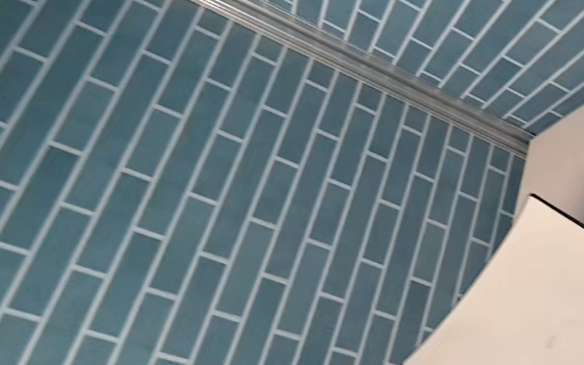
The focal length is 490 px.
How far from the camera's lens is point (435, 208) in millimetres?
782

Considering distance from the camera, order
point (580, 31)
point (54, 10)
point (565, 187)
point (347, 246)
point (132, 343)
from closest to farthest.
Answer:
point (580, 31)
point (565, 187)
point (132, 343)
point (347, 246)
point (54, 10)

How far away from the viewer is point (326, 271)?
29.26 inches

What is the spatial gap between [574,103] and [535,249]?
1.316 feet

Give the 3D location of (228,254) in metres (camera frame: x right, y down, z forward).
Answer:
(-0.077, 0.095, 0.740)

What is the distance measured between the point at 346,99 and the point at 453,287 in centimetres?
33.3

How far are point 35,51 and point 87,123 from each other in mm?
105

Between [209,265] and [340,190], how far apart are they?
0.204 meters

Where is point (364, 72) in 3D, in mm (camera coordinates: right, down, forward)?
(120, -166, 813)

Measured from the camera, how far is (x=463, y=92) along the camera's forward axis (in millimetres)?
783

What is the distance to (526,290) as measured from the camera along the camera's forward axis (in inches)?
14.71

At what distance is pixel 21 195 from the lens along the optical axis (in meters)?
0.741

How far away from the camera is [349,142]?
797mm

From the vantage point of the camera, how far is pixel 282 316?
72.2 centimetres

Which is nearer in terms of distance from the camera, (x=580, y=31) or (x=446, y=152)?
(x=580, y=31)

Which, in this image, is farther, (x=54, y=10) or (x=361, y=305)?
(x=54, y=10)

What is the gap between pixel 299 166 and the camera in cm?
78.0

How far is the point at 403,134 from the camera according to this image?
2.655 ft

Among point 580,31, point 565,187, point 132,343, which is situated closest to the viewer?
point 580,31

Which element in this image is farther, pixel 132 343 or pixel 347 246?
pixel 347 246

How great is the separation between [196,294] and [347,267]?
20.1 centimetres

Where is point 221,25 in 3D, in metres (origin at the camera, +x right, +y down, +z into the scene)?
(-0.091, -0.218, 0.827)

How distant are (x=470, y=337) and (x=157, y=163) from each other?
0.501 metres
